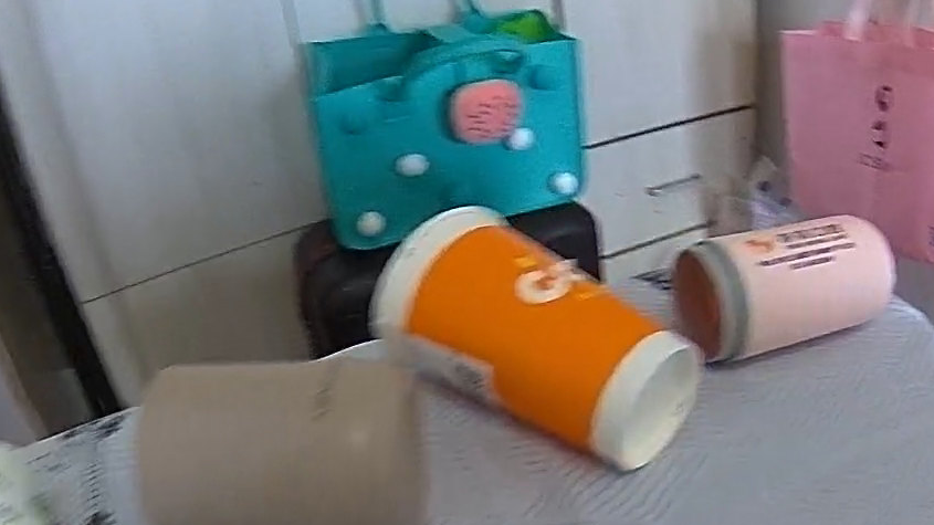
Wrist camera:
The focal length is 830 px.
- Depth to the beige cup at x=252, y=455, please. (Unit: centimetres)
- About 30.4 centimetres.
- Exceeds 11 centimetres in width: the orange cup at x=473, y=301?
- No.
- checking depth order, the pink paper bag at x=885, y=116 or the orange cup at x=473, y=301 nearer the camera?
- The orange cup.
